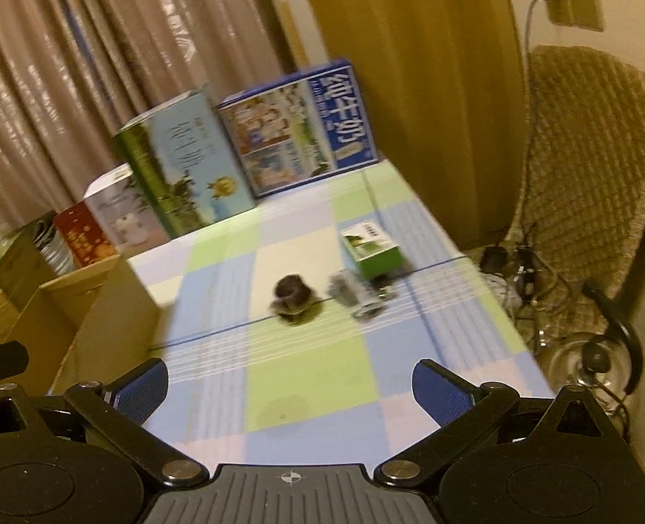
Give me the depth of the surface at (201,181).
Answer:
28.5 in
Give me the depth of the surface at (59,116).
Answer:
52.4 in
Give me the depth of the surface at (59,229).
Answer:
27.7 in
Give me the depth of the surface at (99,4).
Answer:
43.2 in
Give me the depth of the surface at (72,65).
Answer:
47.9 in
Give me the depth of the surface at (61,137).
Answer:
54.2 in
